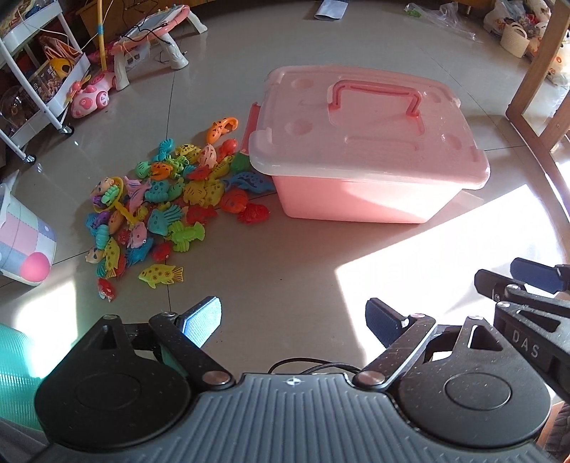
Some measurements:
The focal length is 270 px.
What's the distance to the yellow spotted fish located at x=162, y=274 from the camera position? 366 millimetres
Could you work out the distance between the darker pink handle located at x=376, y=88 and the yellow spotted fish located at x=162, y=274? 382 millimetres
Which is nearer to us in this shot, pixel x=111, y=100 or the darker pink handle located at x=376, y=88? the darker pink handle located at x=376, y=88
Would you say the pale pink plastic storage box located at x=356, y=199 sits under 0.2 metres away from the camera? no
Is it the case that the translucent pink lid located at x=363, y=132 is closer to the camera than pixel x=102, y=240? yes
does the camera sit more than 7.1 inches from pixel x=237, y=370 yes
